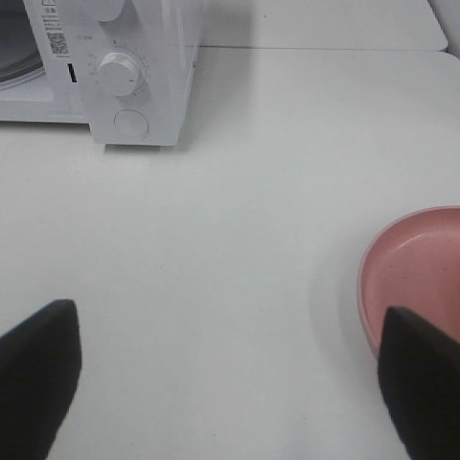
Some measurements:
Prompt: How broad is the power knob located at (x=119, y=71)? [millimetres]
Response: I'd estimate 38 millimetres.

Prompt: From where the camera stands, is the round button located at (x=131, y=124) or the pink plate closer?
Response: It looks like the pink plate is nearer.

Prompt: 20 millimetres: is the round button located at (x=131, y=124) wider than that? Answer yes or no.
Response: Yes.

